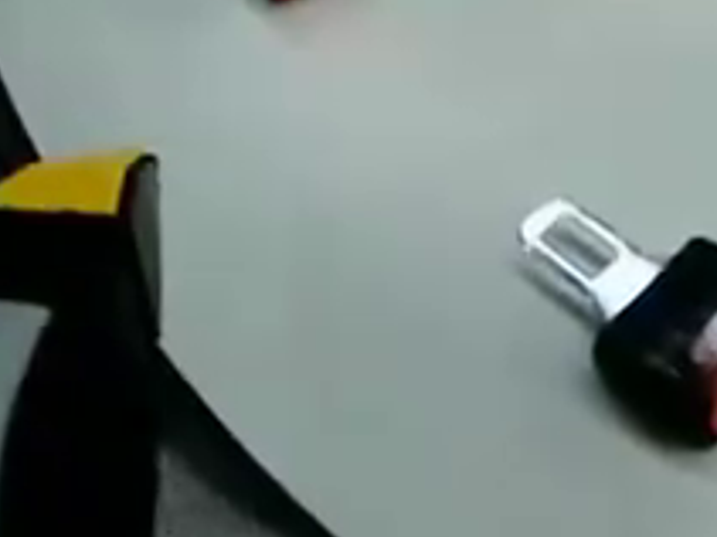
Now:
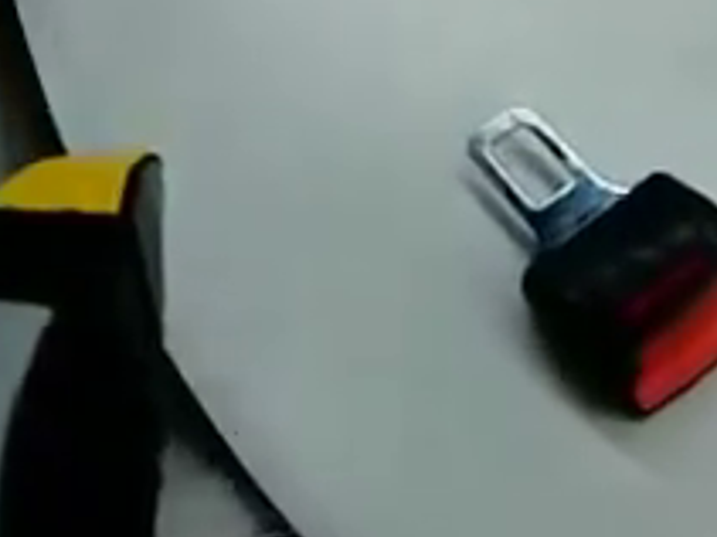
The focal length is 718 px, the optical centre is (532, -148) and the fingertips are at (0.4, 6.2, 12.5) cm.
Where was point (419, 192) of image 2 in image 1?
[471, 282]
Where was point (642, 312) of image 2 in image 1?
[703, 356]
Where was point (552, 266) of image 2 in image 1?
[616, 330]
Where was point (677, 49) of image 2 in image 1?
[684, 131]
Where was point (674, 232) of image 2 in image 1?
out of view
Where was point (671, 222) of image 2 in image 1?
[715, 277]
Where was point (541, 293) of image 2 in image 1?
[609, 355]
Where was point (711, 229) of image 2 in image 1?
out of view
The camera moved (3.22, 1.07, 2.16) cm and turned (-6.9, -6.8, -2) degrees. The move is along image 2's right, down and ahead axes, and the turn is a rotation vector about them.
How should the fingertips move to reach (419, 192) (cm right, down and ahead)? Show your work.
In image 1: (471, 282)
Lens distortion: large, but it has little effect on this depth
Corrected for the turn = (471, 282) rotated by (6.9, 6.8, 2) degrees = (545, 170)
Shift in x = 545 − 419 = 126 px
Pixels from centre = 545 − 532 = 13 px
Depth = (focal length × move right − pixels from centre × move ahead) / shift = (718 × 3.22 − 13 × 2.16) / 126 = (2311.96 − 28.08) / 126 = 2283.88 / 126 = 18.1 cm
Right of the camera ≈ -3.1 cm
Down from the camera ≈ 9.4 cm
Offset = (right, down, depth) − fingertips = (-3.1, 9.4, 18.1) − (0.4, 6.2, 12.5) = (-3.5, 3.2, 5.6) cm
Between the fingers? no
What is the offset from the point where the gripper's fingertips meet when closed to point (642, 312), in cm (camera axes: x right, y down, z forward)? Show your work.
In image 1: (703, 356)
Lens distortion: too large to triangulate
Estimated depth ≈ 12.6 cm
Right of the camera ≈ 2.3 cm
Down from the camera ≈ 9.6 cm
Offset = (right, down, depth) − fingertips = (2.3, 9.6, 12.6) − (0.4, 6.2, 12.5) = (1.9, 3.4, 0.1) cm
Between the fingers? no
